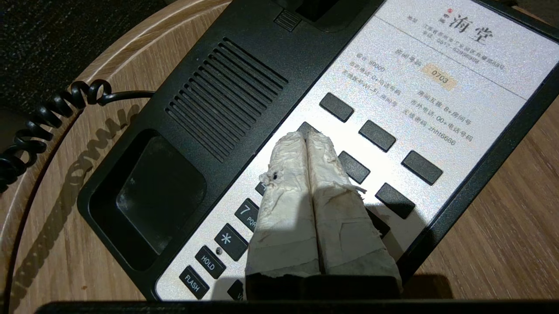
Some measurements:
1. Which one is less deep in the scene, point (175, 11) or the keys seen at (377, 134)? Answer in a sentence.
Pretty sure it's the keys seen at (377, 134).
2. Less than 10 inches between the lens and point (515, 129)?
yes
3. What depth does the camera see point (309, 103) at? Measure in inches. Tell me briefly.
Close to 5.3 inches.
4. Which is nearest the camera out of point (92, 283) and point (195, 27)? Tell me briefly.
Closer: point (92, 283)
5. How far into the scene is point (344, 122), counting from the camera? Measure in inches. Answer in a sentence.
Its depth is about 5.1 inches.
